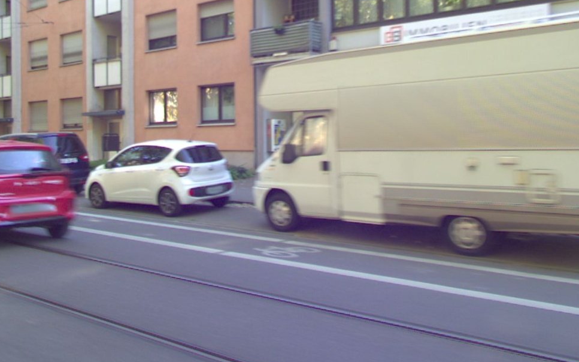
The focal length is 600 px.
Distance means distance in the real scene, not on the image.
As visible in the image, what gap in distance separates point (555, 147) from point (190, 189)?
22.4 ft

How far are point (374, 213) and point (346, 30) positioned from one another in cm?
965

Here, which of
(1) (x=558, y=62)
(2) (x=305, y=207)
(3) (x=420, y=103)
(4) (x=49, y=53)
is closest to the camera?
(1) (x=558, y=62)

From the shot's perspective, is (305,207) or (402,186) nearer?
(402,186)

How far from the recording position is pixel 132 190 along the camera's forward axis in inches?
494

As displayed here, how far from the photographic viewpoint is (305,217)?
9.86 m

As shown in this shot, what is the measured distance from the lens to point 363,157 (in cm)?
887

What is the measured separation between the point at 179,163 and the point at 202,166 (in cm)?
46

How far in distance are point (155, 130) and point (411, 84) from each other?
51.1ft

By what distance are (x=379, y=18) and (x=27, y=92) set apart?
61.5 ft

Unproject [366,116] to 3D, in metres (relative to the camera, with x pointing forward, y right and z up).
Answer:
(8.88, 1.12, 0.93)

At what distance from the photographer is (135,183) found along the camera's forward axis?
12.4 m

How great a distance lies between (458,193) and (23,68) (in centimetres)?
2558

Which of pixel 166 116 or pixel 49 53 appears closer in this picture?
pixel 166 116

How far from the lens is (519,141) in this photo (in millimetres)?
7548

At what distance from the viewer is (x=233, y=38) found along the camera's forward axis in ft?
65.3

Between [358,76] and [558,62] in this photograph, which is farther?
[358,76]

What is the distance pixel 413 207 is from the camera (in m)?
8.52

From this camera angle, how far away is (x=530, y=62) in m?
7.35

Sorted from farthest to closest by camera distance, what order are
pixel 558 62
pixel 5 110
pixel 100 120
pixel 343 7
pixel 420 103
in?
1. pixel 5 110
2. pixel 100 120
3. pixel 343 7
4. pixel 420 103
5. pixel 558 62

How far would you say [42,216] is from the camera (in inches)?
299

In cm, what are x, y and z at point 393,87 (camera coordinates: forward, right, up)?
(847, 145, 128)

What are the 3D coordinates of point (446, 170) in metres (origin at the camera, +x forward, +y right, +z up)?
(8.17, 2.07, 0.15)
